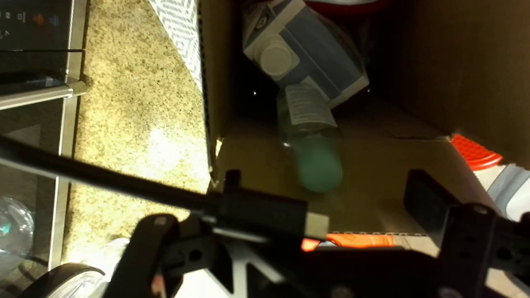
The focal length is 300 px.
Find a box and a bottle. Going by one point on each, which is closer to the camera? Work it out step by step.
Box: at (449, 88), depth: about 21.6 cm
Bottle: at (309, 133), depth: about 18.1 cm
Depths: 18.1 < 21.6
Closer: bottle
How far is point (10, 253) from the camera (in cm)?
57.5
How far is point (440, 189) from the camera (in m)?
0.13
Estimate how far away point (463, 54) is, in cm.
20.0
